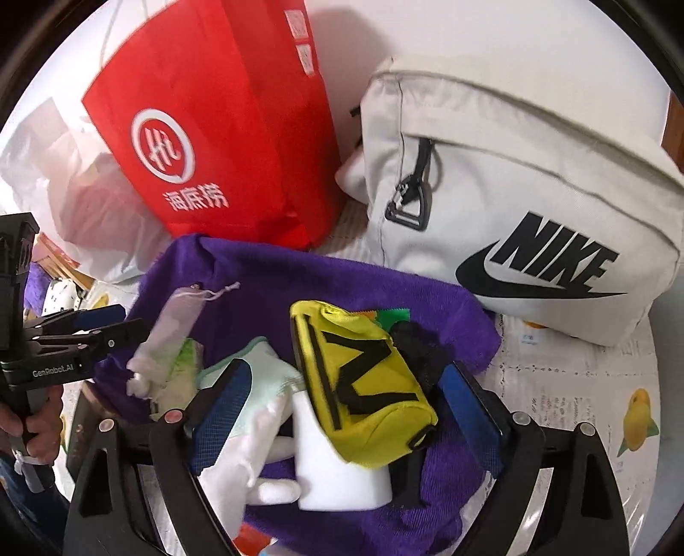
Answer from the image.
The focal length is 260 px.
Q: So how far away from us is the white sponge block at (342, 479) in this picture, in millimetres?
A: 115 millimetres or so.
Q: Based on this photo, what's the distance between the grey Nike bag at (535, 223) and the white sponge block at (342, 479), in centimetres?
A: About 18.6 centimetres apart.
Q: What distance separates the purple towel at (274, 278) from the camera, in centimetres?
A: 24.6 centimetres from the camera.
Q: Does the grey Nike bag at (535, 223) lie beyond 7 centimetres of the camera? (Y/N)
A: Y.
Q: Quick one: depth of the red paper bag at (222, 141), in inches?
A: Roughly 6.2 inches from the viewpoint.
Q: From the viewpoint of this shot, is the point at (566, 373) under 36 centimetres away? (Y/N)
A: Y.
